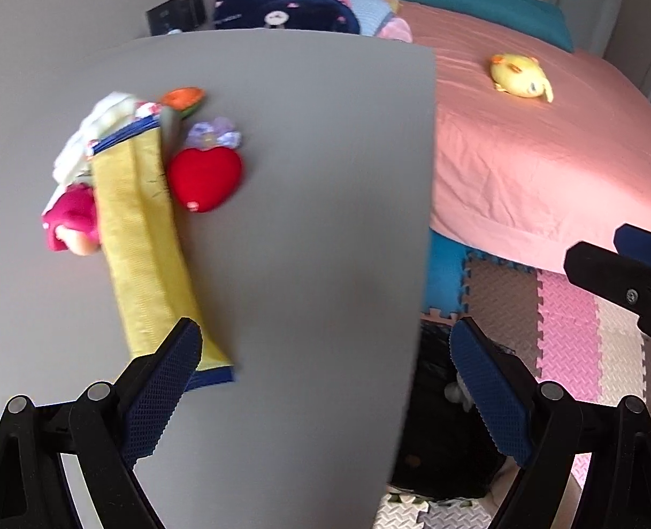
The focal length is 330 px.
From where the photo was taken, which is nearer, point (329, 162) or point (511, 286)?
point (329, 162)

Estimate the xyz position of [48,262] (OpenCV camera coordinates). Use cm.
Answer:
(-19.0, 0.3, 16.7)

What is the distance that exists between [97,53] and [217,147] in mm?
411

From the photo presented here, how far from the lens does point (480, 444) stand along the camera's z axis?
641 millimetres

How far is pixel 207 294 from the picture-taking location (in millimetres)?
161

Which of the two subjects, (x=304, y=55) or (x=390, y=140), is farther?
(x=304, y=55)

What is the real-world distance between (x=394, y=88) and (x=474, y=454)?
792mm

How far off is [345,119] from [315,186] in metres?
0.080

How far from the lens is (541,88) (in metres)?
0.747

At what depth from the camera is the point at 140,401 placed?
0.230 feet

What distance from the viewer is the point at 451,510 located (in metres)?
0.629

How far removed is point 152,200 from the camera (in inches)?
6.05

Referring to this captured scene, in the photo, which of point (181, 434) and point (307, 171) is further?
point (307, 171)

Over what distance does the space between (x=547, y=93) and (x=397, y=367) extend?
107.3cm

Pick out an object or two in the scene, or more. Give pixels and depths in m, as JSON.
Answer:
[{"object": "red heart", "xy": [204, 178], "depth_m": 0.177}, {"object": "pink toy", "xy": [70, 219], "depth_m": 0.141}, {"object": "grey desk", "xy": [316, 199], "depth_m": 0.195}]

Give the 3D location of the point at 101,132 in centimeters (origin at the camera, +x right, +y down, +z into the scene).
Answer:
(-15.0, -8.5, 17.0)

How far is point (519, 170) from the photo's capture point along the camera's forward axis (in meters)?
0.717

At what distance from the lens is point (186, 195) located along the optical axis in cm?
17.3
